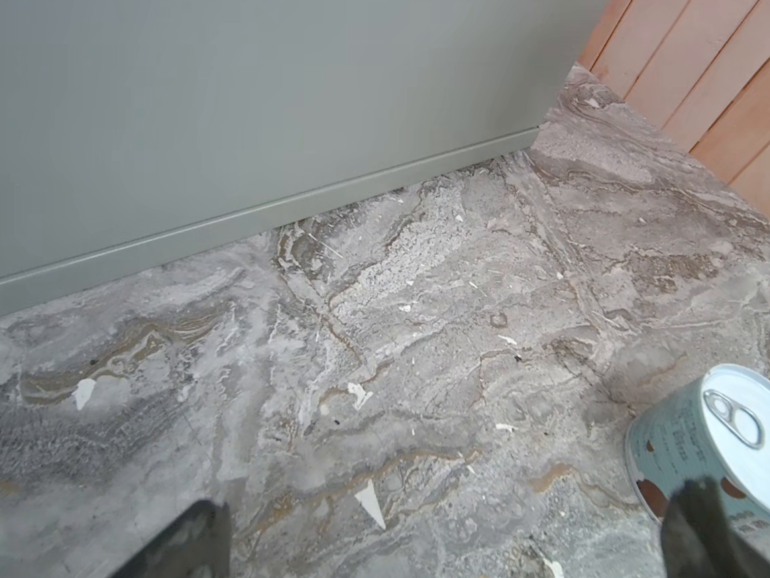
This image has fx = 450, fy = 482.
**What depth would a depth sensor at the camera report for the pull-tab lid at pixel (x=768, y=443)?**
223 millimetres.

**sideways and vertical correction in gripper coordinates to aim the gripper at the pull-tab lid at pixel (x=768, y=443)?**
Right: 167 millimetres / down: 87 millimetres.

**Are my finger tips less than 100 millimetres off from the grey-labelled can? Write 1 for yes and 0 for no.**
0

